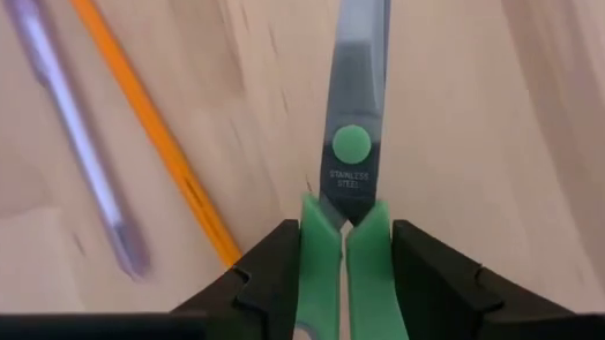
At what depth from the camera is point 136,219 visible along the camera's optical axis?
0.523ft

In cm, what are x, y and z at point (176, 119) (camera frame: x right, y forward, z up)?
(-5.3, 15.9, 2.1)

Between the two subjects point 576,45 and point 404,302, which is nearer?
point 404,302

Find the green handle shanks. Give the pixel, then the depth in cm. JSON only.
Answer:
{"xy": [371, 270], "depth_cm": 10.1}

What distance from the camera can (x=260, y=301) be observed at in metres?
0.061

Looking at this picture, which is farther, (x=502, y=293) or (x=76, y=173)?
(x=76, y=173)

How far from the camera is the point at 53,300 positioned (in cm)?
16.1

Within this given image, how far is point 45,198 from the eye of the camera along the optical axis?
0.162 m

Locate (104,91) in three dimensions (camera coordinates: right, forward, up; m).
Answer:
(-0.084, 0.161, 0.033)

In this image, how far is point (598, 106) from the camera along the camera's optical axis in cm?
15.1

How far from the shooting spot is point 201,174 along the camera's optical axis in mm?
158

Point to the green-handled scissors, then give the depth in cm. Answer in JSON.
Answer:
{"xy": [350, 158], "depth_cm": 10.1}

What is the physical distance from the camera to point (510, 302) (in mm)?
60

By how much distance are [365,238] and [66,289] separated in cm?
13.6

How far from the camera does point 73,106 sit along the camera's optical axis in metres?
0.160

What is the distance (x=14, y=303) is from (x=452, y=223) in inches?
7.43

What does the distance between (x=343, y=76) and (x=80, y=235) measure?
13.2 cm

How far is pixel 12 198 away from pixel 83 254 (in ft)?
0.129

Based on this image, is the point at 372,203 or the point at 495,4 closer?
the point at 372,203
